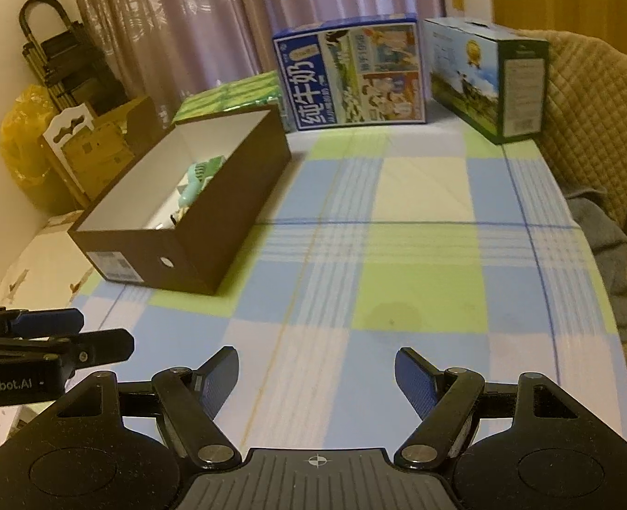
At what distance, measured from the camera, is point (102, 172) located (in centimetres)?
125.7

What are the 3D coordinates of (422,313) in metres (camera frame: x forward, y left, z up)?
(0.357, -0.117, -0.062)

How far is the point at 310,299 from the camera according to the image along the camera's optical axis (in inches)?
16.00

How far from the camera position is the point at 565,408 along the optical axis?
0.06 m

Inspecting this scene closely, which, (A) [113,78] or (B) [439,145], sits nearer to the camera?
(B) [439,145]

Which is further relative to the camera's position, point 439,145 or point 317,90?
point 317,90

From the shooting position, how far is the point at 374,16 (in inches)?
21.96

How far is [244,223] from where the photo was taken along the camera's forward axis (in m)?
0.51

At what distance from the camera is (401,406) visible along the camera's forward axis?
0.29 m

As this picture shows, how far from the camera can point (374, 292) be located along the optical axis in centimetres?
39.2

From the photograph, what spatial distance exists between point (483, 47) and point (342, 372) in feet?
1.80

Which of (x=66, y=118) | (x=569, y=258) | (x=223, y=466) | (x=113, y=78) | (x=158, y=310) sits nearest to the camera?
(x=223, y=466)

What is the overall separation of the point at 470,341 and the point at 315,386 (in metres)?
0.16

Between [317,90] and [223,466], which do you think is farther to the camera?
[317,90]

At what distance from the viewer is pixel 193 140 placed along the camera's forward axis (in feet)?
2.23

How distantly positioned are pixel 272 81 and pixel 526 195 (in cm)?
61.4

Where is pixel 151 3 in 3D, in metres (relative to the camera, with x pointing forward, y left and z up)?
(1.309, 0.843, 1.320)

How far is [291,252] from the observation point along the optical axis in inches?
18.57

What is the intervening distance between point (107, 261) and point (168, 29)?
1.60 metres

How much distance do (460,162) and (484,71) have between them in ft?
0.58

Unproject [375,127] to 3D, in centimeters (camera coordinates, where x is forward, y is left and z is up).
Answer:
(68.0, -12.7, 26.4)

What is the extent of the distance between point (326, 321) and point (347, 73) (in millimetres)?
489

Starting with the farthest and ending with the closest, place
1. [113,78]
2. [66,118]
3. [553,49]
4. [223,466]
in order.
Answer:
[113,78] > [66,118] > [553,49] > [223,466]
